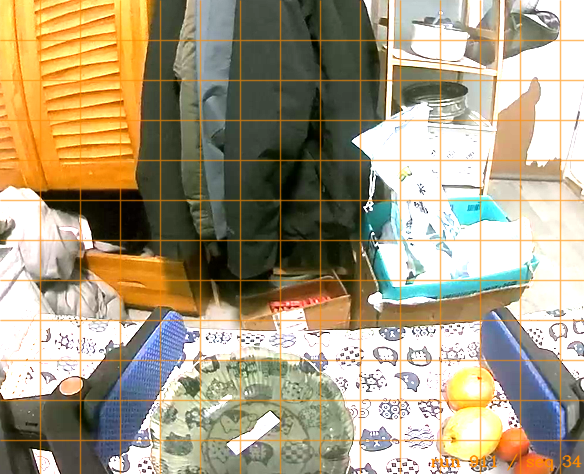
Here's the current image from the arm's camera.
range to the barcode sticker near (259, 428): 416 millimetres
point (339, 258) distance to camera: 1010 millimetres
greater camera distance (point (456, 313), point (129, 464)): point (456, 313)
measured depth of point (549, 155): 1595 millimetres
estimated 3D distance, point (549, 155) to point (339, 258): 1507 millimetres
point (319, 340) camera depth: 509 millimetres
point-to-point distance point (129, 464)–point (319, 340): 329 millimetres
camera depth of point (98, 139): 720 millimetres
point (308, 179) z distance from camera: 739 millimetres
